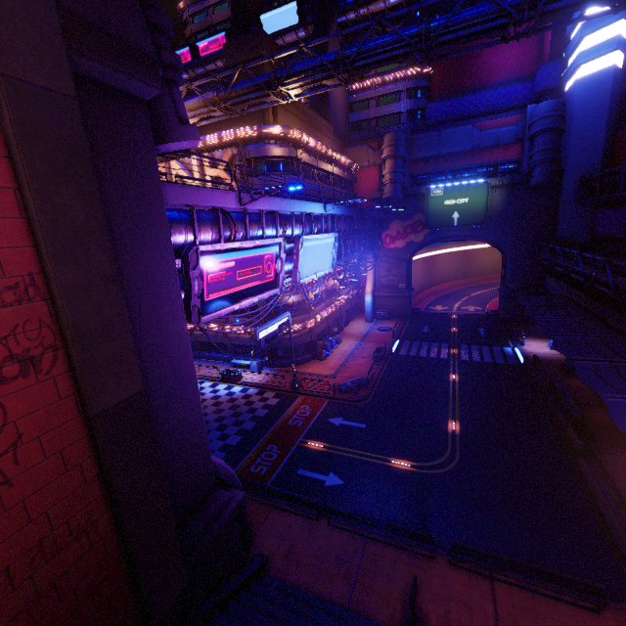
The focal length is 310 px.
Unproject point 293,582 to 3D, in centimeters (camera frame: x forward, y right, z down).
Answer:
(1277, -78, 1100)

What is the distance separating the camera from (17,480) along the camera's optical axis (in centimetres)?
568

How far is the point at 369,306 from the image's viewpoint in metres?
46.2

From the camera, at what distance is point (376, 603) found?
1185cm

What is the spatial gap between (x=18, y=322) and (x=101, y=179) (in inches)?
158

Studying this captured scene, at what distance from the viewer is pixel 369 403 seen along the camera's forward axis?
25.7 m

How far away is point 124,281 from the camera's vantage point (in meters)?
8.32

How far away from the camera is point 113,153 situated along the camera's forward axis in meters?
7.95

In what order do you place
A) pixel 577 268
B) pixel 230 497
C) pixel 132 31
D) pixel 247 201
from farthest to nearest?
pixel 577 268, pixel 247 201, pixel 230 497, pixel 132 31

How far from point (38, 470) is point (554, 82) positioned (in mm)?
57352

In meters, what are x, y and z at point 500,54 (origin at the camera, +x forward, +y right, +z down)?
(44.16, 26.42, -36.50)

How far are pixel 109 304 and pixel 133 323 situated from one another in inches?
76.3

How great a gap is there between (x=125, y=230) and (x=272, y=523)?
14.8 m

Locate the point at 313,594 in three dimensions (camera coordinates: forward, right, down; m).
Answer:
(12.30, 0.02, 11.05)

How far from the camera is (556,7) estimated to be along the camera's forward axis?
51.4ft

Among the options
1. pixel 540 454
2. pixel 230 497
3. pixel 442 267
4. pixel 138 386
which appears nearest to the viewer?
pixel 138 386

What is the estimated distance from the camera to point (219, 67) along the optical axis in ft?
184

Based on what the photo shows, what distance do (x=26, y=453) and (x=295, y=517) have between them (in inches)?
522

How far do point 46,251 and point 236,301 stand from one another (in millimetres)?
9065

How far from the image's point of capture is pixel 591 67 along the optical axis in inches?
1289

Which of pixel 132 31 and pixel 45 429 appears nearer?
pixel 45 429

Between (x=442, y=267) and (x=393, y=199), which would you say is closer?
(x=393, y=199)

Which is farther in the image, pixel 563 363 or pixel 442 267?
pixel 442 267
